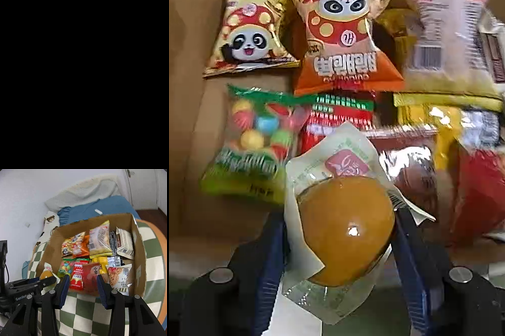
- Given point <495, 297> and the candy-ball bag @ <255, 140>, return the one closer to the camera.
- The nearer one is point <495, 297>.
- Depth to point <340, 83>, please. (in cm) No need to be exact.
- That's 23 cm.
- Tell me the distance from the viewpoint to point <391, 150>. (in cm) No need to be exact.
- It's about 25 cm away.
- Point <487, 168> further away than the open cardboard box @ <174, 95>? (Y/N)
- Y
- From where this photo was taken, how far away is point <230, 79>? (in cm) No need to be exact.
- Somewhere near 25 cm.
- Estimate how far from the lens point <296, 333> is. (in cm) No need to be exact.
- 25 cm or so.
